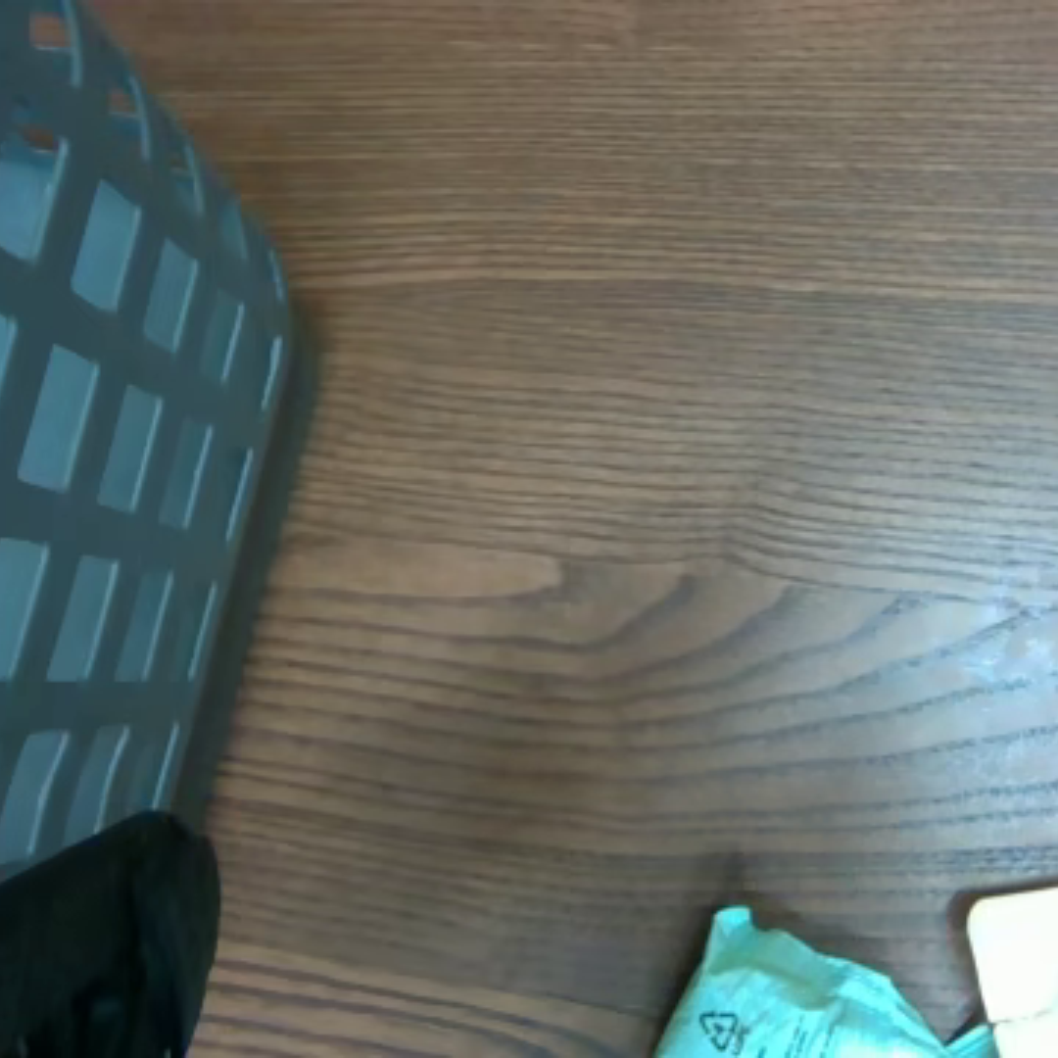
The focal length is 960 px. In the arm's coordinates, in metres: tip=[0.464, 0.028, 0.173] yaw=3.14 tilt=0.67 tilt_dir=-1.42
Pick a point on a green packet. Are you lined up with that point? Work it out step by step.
Green packet: pixel (786, 1000)
Spot straight below the gripper: (735, 781)
Offset right in the picture ≈ 0.013 m
Offset up in the picture ≈ -0.052 m
Picture right, in the arm's axes = (cos(yaw), sin(yaw)) = (cos(3.14), sin(3.14)) = (-1.000, 0.002)
Picture up, in the arm's axes = (-sin(yaw), cos(yaw)) = (-0.002, -1.000)
Move = offset right × picture right + offset up × picture up = 0.013 × (-1.000, 0.002) + (-0.052) × (-0.002, -1.000) = (-0.013, 0.052) m
Target = tip + move = (0.464, 0.028) + (-0.013, 0.052) = (0.451, 0.080) m
Length of the move = √((-0.013)² + 0.052²) = 0.054 m
Lined up (within 0.02 m)? 0.054 ≥ 0.02, so no
